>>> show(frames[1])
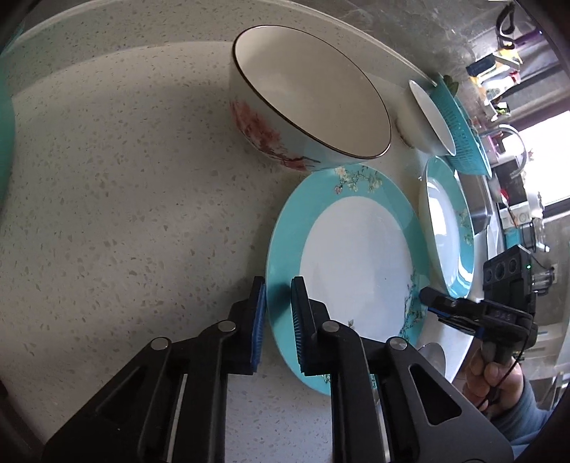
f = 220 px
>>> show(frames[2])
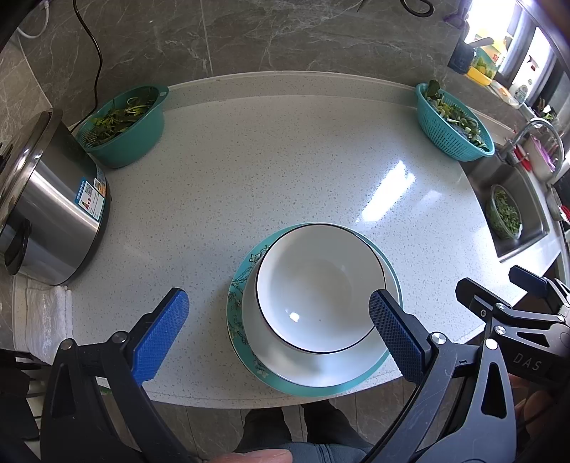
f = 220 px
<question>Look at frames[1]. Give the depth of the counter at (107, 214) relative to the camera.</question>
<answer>Maybe 9.0 cm.</answer>
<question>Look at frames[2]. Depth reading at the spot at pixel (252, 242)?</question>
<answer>The depth is 29.6 cm.</answer>
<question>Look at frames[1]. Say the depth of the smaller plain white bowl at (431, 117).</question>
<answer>The depth is 23.5 cm.</answer>
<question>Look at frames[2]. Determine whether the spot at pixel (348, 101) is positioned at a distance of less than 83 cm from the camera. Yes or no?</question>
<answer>Yes</answer>
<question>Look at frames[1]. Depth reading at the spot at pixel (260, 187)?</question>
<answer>Its depth is about 13.5 cm.</answer>
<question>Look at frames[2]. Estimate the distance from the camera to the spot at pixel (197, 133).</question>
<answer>Roughly 37.7 cm.</answer>
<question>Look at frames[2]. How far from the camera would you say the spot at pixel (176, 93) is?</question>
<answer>Estimated at 37.4 cm.</answer>
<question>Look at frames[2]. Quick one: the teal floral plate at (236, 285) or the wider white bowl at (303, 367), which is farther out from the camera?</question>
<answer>The teal floral plate.</answer>
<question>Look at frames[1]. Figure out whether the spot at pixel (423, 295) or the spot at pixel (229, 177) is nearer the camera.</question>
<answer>Pretty sure it's the spot at pixel (229, 177).</answer>
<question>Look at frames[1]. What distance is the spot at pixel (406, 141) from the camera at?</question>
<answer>Roughly 23.8 cm from the viewpoint.</answer>
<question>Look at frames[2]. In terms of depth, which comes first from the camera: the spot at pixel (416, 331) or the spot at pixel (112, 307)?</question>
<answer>The spot at pixel (416, 331) sits closer.</answer>
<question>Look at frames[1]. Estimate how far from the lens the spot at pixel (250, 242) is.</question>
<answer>About 12.6 cm.</answer>
